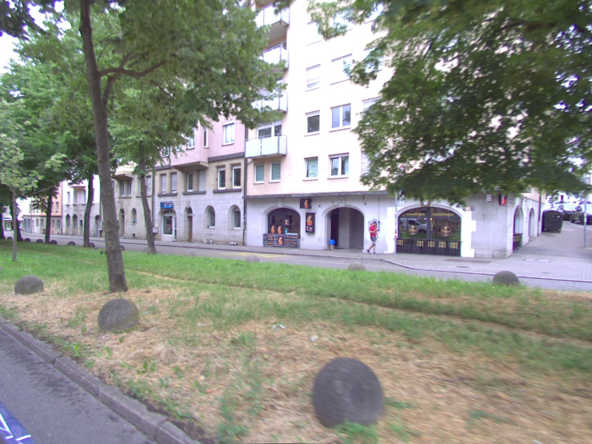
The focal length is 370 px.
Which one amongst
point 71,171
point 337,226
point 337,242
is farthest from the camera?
point 337,226

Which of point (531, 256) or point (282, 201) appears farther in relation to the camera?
point (282, 201)

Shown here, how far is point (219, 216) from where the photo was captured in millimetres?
28719

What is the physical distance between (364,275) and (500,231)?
36.4 ft

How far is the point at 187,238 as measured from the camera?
32.1 metres

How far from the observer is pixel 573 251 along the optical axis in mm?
17007

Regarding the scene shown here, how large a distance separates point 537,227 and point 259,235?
17295 millimetres

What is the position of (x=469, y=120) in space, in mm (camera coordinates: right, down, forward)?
(2419, -1371, 5208)

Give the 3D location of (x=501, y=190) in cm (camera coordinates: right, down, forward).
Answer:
(297, -44, 545)

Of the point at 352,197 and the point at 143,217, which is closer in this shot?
the point at 352,197

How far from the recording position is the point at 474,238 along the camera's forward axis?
55.2ft

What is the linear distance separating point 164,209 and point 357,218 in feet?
64.9

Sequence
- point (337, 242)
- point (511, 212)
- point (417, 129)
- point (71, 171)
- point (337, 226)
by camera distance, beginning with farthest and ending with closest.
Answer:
1. point (337, 226)
2. point (337, 242)
3. point (71, 171)
4. point (511, 212)
5. point (417, 129)

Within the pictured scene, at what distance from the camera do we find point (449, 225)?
71.8 ft

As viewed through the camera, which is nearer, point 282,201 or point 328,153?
point 328,153

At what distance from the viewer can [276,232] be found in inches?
997

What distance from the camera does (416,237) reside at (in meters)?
22.8

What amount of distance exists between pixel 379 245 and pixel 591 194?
49.6 ft

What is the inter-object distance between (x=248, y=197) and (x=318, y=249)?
655 centimetres

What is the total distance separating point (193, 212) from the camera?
102ft

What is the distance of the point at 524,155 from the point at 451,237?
18001mm

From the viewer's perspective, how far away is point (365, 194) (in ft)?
66.6

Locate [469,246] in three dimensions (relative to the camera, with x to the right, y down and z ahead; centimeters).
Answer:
(786, 108, 1700)
